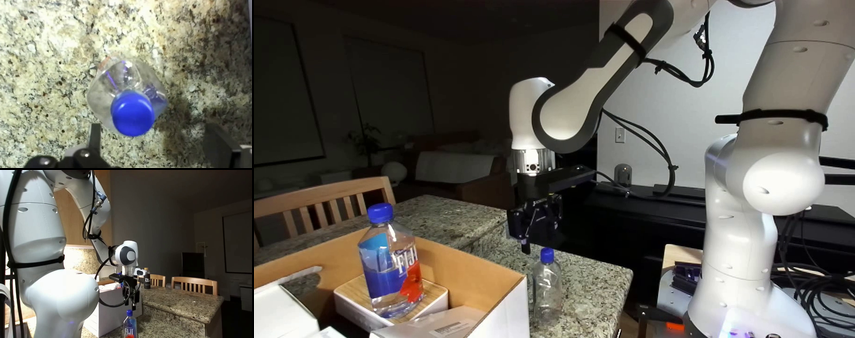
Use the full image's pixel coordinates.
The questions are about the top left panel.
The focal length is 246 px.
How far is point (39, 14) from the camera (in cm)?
31.6
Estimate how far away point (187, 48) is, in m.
0.334
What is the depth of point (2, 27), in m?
0.320
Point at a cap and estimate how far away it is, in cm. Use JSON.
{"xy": [132, 114], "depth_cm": 17.0}
